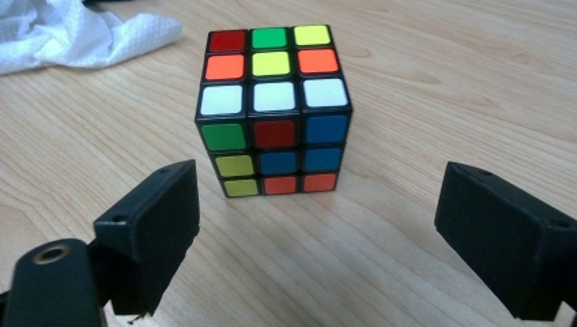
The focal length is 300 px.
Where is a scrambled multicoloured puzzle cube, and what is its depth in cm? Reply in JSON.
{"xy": [275, 108], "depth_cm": 10.2}
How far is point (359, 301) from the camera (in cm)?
11.8
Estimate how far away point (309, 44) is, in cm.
11.0
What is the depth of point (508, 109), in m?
0.178
